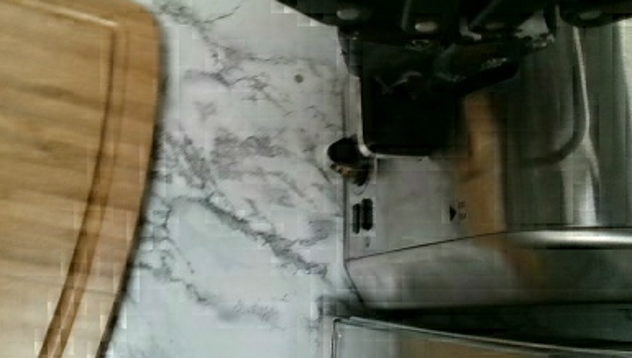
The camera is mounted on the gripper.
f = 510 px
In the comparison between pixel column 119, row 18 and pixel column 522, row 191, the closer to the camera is pixel column 522, row 191.
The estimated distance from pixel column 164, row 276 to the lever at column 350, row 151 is 12.5 cm.
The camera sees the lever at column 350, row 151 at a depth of 26.4 cm.
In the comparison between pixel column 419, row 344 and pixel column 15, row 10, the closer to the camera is pixel column 419, row 344.
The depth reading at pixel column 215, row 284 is 29.0 cm.
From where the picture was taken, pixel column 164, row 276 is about 28.3 cm away.
